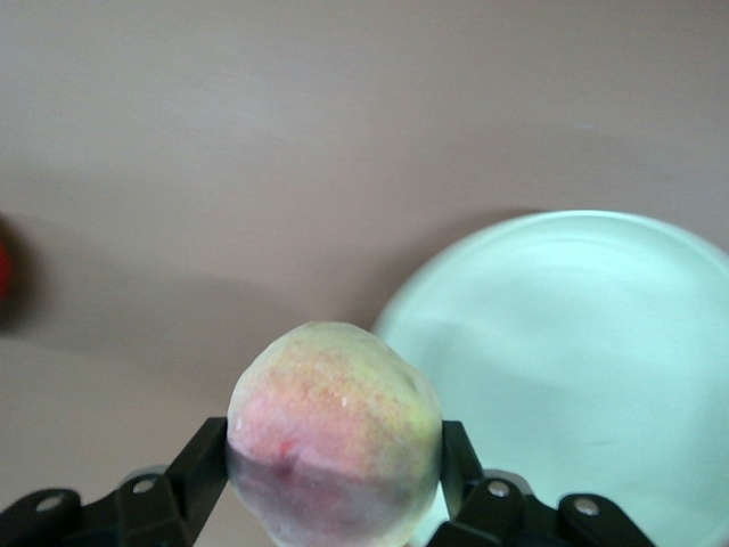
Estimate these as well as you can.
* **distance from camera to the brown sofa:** Not in frame
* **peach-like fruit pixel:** (334, 427)
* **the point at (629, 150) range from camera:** 23.9 cm
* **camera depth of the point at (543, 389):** 25.7 cm
